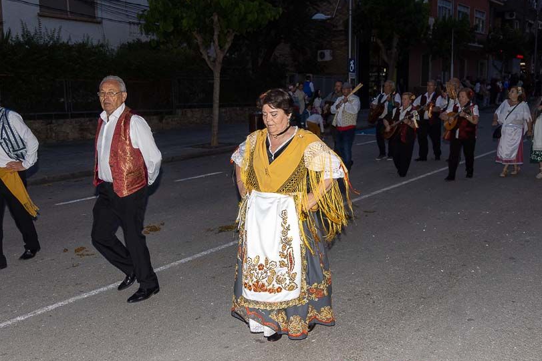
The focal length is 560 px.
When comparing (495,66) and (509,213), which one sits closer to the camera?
(509,213)

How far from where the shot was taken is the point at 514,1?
46.5 m

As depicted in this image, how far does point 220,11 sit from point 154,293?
10900 millimetres

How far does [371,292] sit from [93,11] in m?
21.2

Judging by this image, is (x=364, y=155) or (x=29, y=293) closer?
(x=29, y=293)

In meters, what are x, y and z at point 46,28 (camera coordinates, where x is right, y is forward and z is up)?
(-8.64, 21.04, 5.86)

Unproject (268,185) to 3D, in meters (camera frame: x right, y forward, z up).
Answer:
(-0.02, 3.73, -0.04)

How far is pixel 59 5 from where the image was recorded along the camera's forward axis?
71.0 ft

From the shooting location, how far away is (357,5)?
26.8 meters

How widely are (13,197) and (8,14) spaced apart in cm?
1757

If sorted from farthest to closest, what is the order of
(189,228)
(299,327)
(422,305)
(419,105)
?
(419,105), (189,228), (422,305), (299,327)

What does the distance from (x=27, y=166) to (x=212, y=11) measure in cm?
994

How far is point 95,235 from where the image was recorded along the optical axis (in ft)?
15.5

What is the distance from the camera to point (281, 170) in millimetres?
3698

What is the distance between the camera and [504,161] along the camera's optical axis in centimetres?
1053

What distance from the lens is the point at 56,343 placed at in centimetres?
386

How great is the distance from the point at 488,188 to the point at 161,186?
5.68 meters

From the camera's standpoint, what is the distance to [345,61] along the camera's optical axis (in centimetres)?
2839

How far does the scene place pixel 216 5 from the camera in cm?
1415

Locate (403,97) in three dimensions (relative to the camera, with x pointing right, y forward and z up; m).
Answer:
(2.57, 10.90, 1.62)

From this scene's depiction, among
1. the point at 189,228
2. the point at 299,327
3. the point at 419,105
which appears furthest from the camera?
the point at 419,105

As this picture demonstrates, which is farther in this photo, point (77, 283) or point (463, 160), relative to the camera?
point (463, 160)

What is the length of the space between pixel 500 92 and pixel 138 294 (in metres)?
35.0
